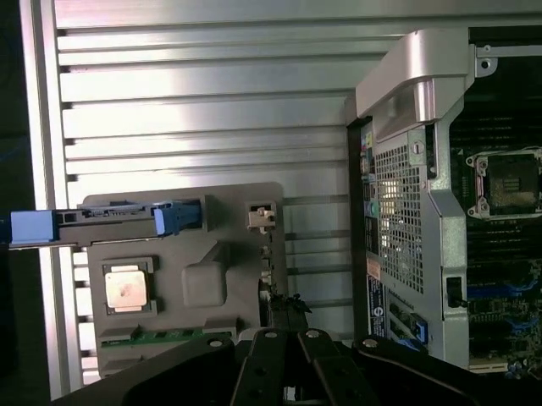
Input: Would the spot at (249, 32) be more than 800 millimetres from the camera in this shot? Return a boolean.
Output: False
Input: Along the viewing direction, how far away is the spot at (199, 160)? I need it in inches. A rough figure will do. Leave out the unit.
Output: 15
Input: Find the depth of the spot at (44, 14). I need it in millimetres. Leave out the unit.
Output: 361
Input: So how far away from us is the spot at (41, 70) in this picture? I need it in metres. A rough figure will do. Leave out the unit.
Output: 0.36
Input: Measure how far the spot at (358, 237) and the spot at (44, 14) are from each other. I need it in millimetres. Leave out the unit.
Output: 421
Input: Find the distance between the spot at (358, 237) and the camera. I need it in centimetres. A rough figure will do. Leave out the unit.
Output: 36
